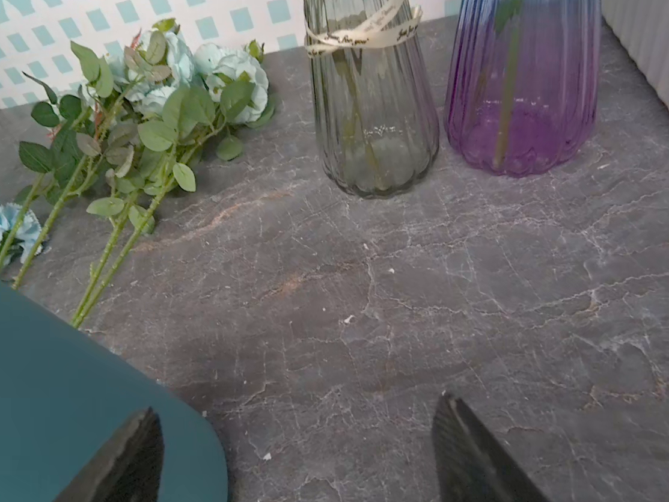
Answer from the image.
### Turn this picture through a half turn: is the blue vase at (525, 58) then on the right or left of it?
Left.

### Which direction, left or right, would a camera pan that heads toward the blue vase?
Right.

